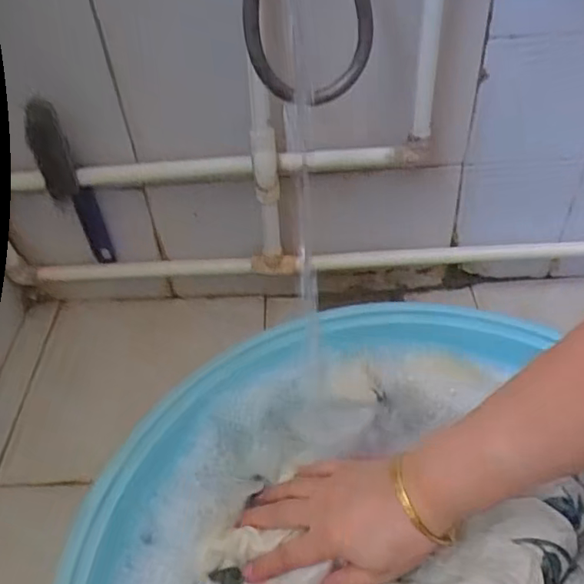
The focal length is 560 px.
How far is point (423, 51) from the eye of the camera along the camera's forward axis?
76.6 cm

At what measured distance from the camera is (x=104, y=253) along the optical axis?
2.516ft

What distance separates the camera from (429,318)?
562 millimetres

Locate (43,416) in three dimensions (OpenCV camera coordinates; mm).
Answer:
(-300, 151, 681)

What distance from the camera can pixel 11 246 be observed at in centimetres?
74.1

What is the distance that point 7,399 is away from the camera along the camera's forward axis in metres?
0.699

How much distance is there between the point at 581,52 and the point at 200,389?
1.759 feet

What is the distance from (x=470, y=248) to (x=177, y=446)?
45.9cm

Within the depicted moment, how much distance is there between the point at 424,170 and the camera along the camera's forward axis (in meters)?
0.698

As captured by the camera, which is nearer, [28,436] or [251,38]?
[251,38]

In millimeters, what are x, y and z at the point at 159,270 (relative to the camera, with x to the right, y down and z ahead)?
(-181, -29, 768)

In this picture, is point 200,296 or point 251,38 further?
point 200,296

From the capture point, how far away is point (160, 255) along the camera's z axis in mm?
771

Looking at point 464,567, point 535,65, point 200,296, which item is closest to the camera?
point 464,567

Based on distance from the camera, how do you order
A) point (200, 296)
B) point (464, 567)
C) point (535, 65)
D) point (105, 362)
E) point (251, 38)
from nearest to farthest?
point (464, 567), point (251, 38), point (535, 65), point (105, 362), point (200, 296)

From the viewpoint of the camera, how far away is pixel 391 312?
56.6 centimetres

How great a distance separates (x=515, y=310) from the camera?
31.76 inches

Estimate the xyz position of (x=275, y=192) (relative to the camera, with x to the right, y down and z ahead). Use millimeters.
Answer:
(-19, -117, 662)

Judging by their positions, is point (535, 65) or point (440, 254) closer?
point (535, 65)

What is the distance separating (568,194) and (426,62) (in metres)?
0.262

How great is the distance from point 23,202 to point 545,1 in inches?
24.86

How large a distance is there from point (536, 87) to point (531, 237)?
21.1cm

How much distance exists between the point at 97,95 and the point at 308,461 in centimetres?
45.1
